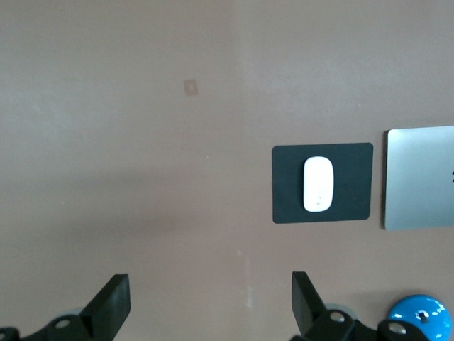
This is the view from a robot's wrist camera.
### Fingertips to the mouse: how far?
44cm.

